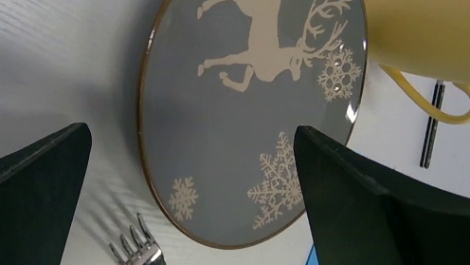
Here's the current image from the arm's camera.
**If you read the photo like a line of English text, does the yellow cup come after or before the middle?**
After.

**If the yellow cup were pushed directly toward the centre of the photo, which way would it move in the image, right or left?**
Left.

